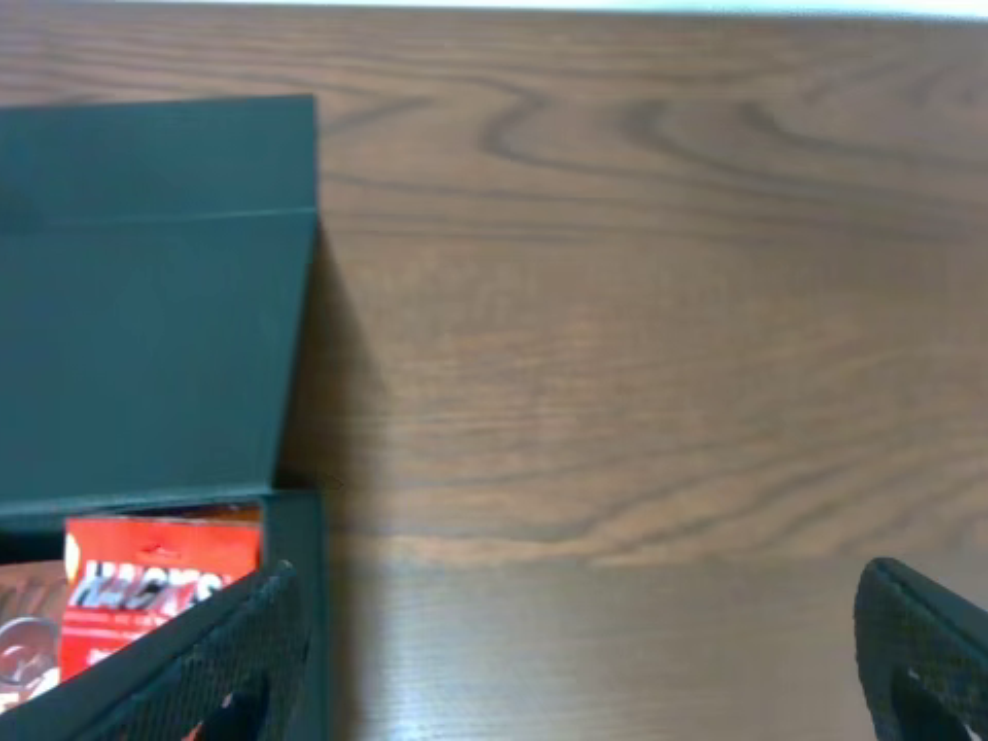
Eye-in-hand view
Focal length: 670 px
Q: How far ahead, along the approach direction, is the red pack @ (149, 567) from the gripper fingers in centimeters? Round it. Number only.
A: 17
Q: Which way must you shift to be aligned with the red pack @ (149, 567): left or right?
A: left
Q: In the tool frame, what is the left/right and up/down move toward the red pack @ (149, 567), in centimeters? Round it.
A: left 20, then down 14
